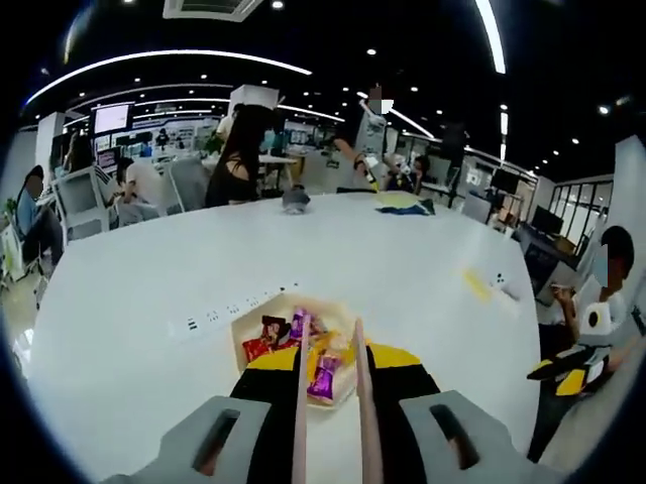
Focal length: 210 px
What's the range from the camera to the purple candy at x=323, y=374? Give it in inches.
9.8

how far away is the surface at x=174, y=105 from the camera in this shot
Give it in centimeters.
357.1

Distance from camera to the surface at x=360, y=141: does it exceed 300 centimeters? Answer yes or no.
No.

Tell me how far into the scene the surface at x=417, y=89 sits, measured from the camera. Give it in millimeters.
3109

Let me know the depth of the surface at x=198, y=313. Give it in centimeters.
32.3

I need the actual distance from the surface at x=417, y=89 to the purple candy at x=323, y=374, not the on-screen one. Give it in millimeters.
4724

